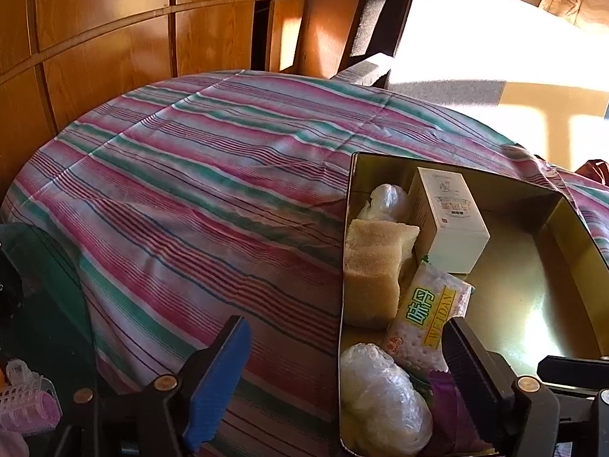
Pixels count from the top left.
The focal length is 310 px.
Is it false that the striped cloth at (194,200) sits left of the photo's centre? no
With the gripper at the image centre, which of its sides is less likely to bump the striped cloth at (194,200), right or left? right
